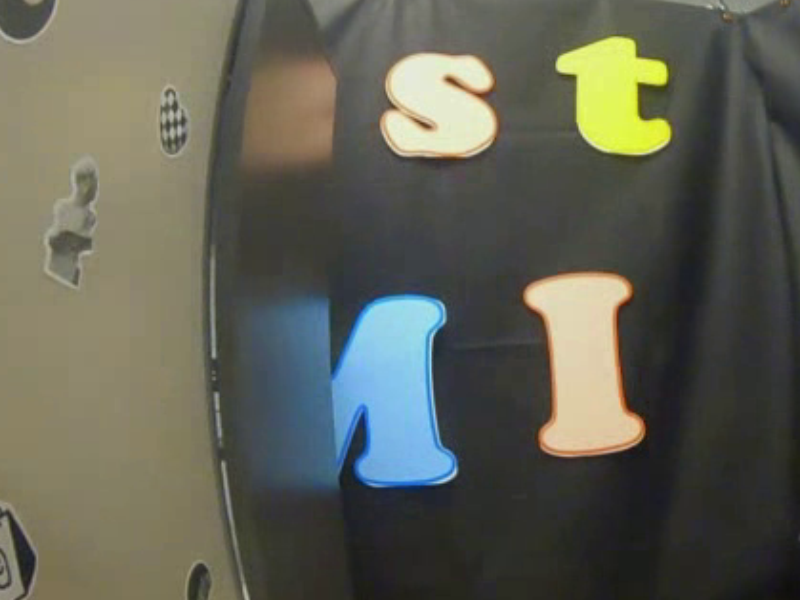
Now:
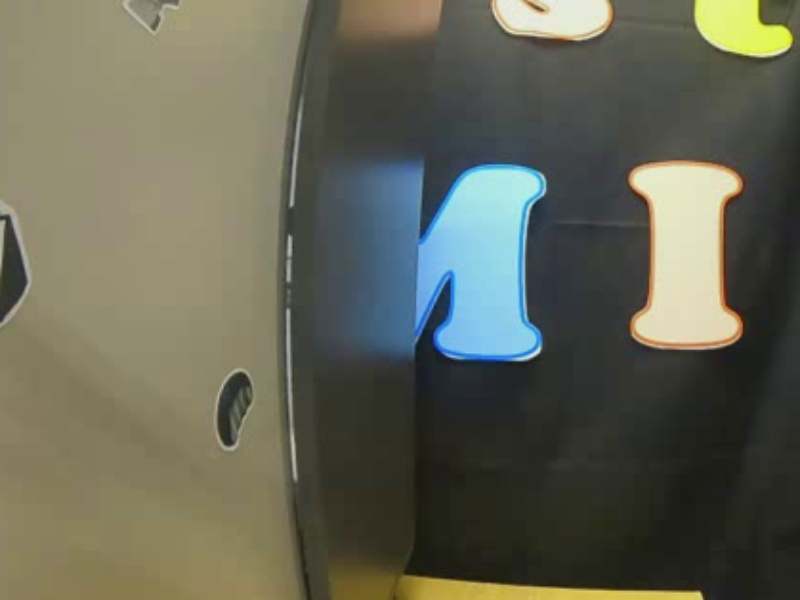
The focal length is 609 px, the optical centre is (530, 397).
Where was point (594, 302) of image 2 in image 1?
[502, 419]
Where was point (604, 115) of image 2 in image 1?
[495, 233]
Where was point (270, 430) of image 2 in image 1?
[227, 591]
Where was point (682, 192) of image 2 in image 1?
[575, 304]
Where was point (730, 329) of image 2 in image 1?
[633, 431]
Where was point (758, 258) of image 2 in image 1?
[654, 358]
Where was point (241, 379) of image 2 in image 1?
[201, 568]
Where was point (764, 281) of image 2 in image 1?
[662, 379]
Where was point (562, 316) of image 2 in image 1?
[473, 436]
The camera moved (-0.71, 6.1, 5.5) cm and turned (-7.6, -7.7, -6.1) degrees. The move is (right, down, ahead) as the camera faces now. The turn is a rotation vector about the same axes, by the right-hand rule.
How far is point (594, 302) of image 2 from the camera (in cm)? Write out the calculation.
In image 1: (502, 419)
Lens distortion: too large to triangulate
Depth by eye: about 78.7 cm
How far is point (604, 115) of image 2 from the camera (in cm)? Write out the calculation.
In image 1: (495, 233)
Lens distortion: too large to triangulate
Depth by eye: about 74.4 cm
